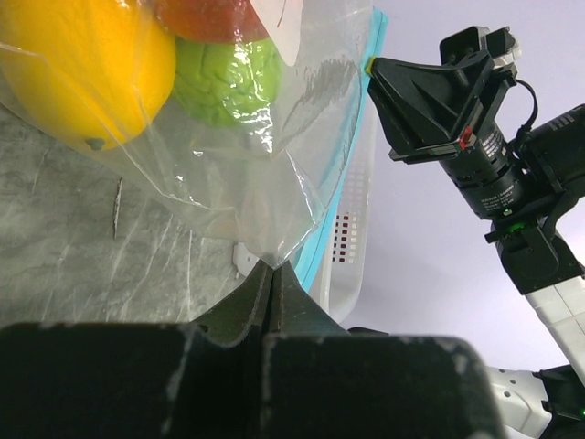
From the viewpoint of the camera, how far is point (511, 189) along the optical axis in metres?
0.32

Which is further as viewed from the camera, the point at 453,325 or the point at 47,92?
the point at 453,325

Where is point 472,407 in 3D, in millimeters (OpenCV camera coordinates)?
(15, 15, 29)

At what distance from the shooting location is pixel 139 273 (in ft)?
0.77

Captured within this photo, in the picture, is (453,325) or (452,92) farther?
(453,325)

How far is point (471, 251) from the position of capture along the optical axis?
0.74 meters

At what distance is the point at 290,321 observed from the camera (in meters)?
0.08

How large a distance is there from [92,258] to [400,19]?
85.5 centimetres

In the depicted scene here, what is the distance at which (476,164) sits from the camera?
1.007 feet

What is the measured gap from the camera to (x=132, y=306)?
0.23 metres

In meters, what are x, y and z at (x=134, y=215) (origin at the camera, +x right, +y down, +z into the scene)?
(-0.099, -0.004, 0.225)

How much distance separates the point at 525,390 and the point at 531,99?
57.0 cm

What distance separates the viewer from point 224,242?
343 millimetres

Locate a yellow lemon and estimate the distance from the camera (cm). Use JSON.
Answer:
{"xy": [82, 64], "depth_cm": 12.4}

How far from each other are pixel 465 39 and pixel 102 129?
1.115 ft

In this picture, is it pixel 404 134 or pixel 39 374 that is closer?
pixel 39 374

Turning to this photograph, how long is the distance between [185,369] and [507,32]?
1.307 ft

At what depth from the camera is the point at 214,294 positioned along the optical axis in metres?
0.33
